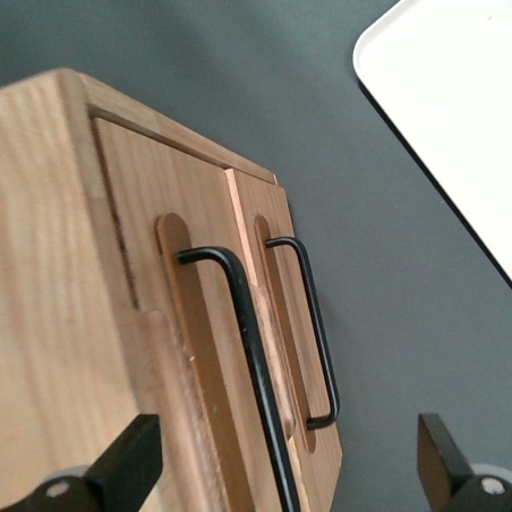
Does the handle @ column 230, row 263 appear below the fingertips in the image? no
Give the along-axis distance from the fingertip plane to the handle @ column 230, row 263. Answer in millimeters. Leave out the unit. 78
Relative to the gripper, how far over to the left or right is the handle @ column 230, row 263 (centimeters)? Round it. left by 3
